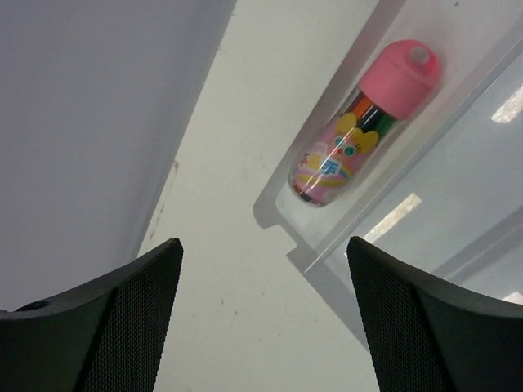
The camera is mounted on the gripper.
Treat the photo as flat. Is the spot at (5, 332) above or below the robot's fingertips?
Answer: Below
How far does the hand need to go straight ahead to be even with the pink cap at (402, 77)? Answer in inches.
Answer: 4.1 in
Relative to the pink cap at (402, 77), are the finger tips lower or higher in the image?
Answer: Lower
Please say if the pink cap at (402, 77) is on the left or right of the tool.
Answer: Right
